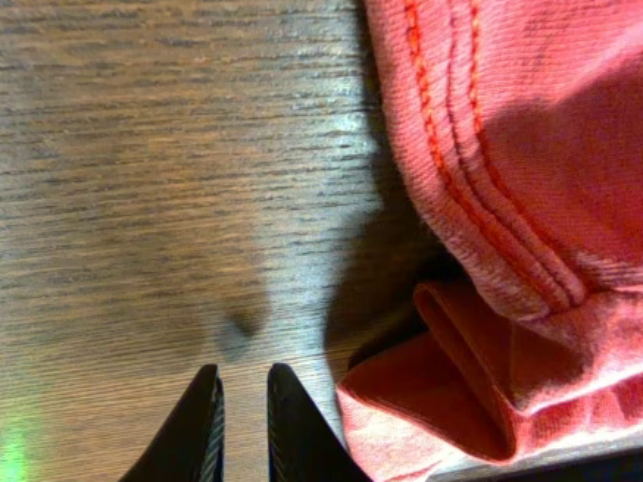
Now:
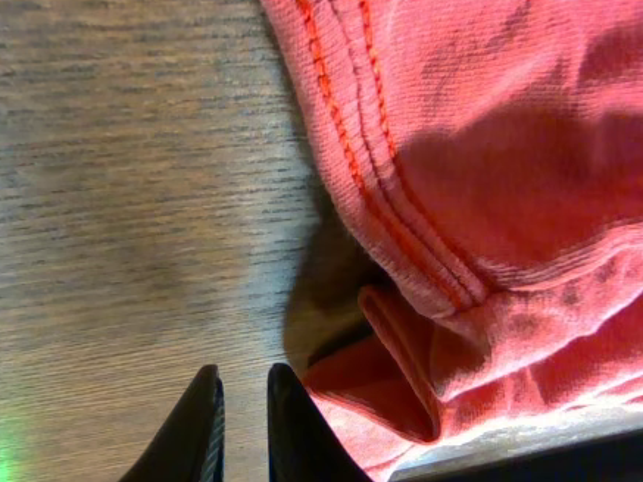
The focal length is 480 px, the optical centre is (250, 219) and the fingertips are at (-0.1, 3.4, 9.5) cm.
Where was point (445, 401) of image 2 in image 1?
[525, 416]
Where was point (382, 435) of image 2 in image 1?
[422, 442]
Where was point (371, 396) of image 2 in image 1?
[426, 403]
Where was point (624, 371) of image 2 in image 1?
out of view
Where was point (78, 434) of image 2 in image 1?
[98, 434]
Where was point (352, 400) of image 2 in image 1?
[406, 408]
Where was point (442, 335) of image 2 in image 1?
[524, 340]
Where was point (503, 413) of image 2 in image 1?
[582, 428]
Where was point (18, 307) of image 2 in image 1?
[39, 297]
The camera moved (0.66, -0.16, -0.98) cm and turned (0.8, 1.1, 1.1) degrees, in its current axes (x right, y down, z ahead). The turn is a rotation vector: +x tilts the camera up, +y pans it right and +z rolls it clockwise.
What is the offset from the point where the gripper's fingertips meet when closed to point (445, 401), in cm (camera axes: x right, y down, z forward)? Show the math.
In image 1: (525, 416)
Lens distortion: small
Corrected for the turn = (525, 416) rotated by (-0.8, -1.1, -1.1) degrees = (518, 416)
Shift in x = 518 - 445 = 73 px
Pixels from centre = 518 - 250 = 268 px
Depth = (focal length × move right - pixels from centre × move ahead) / shift = (480 × 0.66 - 268 × (-0.98)) / 73 = (316.8 - (-262.64)) / 73 = 579.44 / 73 = 7.9 cm
Right of the camera = (x - centre x) × depth / focal length = (445 - 250) × 7.9 / 480 = 3.2 cm
Down from the camera = (y - centre y) × depth / focal length = (401 - 219) × 7.9 / 480 = 3.0 cm
From the fingertips = (right, down, depth) - fingertips = (3.2, 3.0, 7.9) - (-0.1, 3.4, 9.5) = (3.3, -0.4, -1.6) cm
Between the fingers? maybe
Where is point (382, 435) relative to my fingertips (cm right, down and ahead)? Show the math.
In image 1: (422, 442)
Lens distortion: small
Corrected for the turn = (422, 442) rotated by (-0.8, -1.1, -1.1) degrees = (417, 445)
Shift in x = 417 - 382 = 35 px
Pixels from centre = 417 - 250 = 167 px
Depth = (focal length × move right - pixels from centre × move ahead) / shift = (480 × 0.66 - 167 × (-0.98)) / 35 = (316.8 - (-163.66)) / 35 = 480.46 / 35 = 13.7 cm
Right of the camera = (x - centre x) × depth / focal length = (382 - 250) × 13.7 / 480 = 3.8 cm
Down from the camera = (y - centre y) × depth / focal length = (435 - 219) × 13.7 / 480 = 6.2 cm
From the fingertips = (right, down, depth) - fingertips = (3.8, 6.2, 13.7) - (-0.1, 3.4, 9.5) = (3.9, 2.8, 4.2) cm
Between the fingers? no
